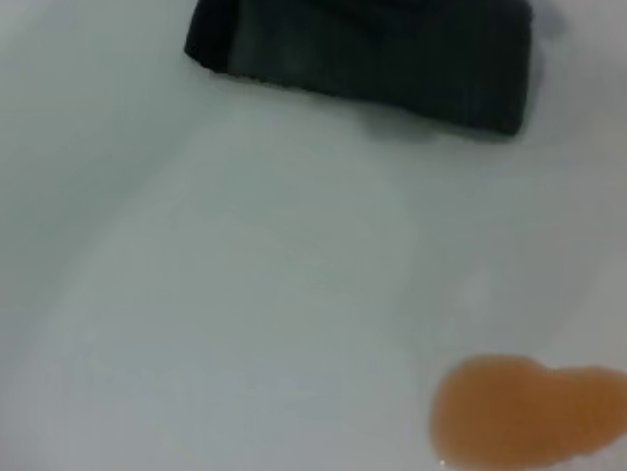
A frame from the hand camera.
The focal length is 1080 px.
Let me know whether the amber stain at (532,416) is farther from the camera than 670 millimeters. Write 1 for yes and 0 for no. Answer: 0
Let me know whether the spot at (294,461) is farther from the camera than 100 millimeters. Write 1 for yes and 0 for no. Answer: 1
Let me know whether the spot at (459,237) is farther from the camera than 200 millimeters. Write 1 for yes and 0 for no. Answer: 1
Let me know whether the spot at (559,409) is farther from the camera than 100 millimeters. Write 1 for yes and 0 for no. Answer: 1
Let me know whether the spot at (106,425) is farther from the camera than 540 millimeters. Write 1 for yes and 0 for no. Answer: 0
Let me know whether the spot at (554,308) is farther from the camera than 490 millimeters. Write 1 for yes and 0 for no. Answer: 0
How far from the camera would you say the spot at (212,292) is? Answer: approximately 301 millimeters
